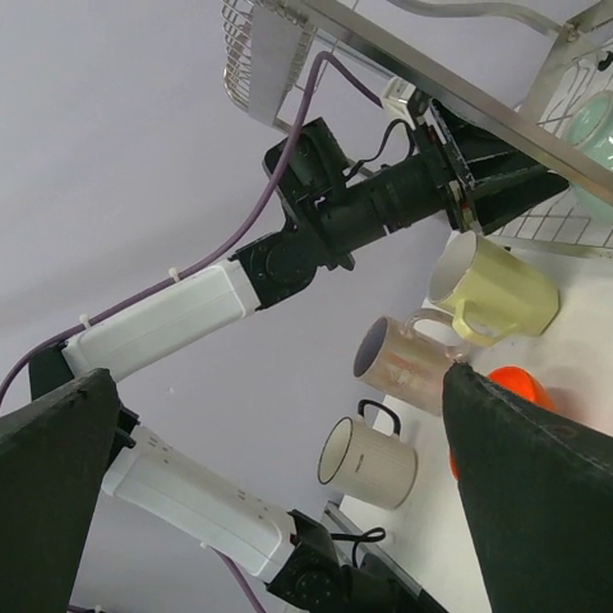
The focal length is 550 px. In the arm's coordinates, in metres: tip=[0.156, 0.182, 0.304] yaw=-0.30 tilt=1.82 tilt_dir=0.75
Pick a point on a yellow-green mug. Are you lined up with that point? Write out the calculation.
Yellow-green mug: pixel (498, 296)
Going straight down, the gripper lands: right of the image
Gap right in the image ≈ 0.016 m, ignoring height (the point only appears left of the landing spot because of the viewpoint)
Gap up in the image ≈ 0.367 m
Image right, in the arm's axes = (cos(yaw), sin(yaw)) = (cos(-0.30), sin(-0.30)) = (0.955, -0.296)
Image up, in the arm's axes = (-sin(yaw), cos(yaw)) = (0.296, 0.955)
Move = gap right * image right + gap up * image up = 0.016 * (0.955, -0.296) + 0.367 * (0.296, 0.955) = (0.124, 0.346) m
Target = tip + move = (0.156, 0.182) + (0.124, 0.346) = (0.280, 0.528) m
Length of the move = sqrt(0.124^2 + 0.346^2) = 0.368 m
Lined up (within 0.02 m)? 0.368 >= 0.02, so no
